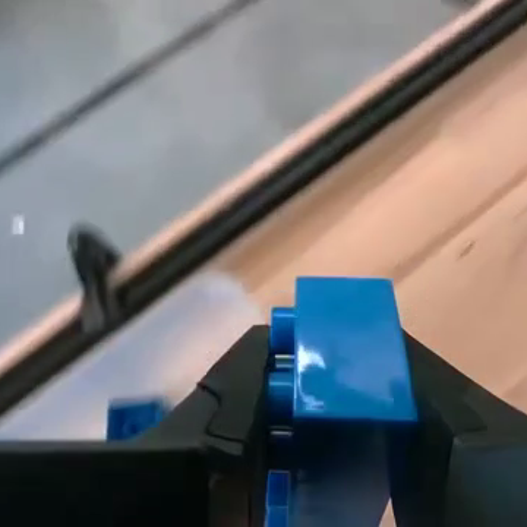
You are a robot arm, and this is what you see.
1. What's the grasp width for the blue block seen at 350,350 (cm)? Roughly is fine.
2cm
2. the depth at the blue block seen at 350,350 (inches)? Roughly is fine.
3in
